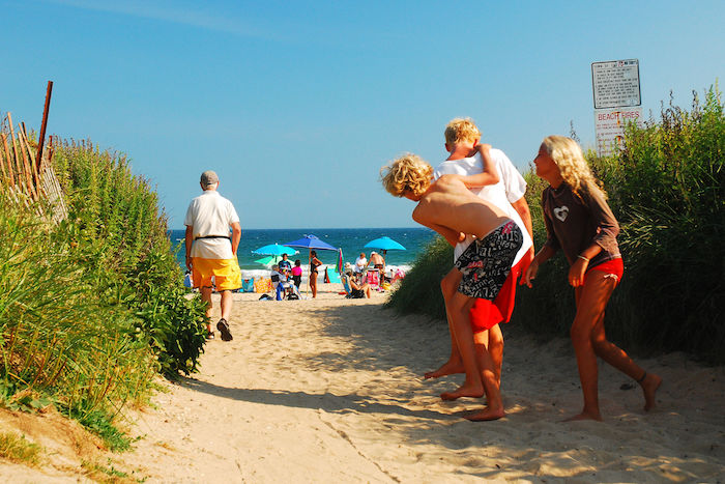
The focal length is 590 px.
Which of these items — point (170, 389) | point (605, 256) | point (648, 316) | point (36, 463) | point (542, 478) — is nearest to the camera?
point (36, 463)

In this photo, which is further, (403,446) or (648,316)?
(648,316)

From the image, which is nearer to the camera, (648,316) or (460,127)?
(460,127)

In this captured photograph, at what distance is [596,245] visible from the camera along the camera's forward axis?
3604mm

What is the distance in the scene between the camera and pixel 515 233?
3779mm

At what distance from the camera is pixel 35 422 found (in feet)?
8.71

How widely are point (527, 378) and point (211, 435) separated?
308 centimetres

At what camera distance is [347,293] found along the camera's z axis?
59.0ft

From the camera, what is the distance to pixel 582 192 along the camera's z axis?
3.75m

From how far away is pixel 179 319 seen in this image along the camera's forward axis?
4.93 meters

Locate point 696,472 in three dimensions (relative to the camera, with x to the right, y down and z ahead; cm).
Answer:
(172, 119, 307)

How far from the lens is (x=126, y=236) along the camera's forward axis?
744cm

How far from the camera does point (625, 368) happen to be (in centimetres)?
387

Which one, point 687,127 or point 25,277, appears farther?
point 687,127

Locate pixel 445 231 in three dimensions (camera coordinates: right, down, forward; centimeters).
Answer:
(56, -7, 399)

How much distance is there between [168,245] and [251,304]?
405 centimetres

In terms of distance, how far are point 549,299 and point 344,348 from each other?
245 centimetres

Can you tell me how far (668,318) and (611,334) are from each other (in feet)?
1.67

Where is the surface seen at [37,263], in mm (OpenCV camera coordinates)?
(-1835, 123, 3359)

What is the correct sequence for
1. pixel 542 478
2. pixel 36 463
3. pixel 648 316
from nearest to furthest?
pixel 36 463 < pixel 542 478 < pixel 648 316

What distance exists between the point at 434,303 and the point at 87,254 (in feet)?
17.5

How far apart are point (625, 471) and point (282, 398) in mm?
2575

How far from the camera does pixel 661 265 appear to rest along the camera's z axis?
5.06 meters
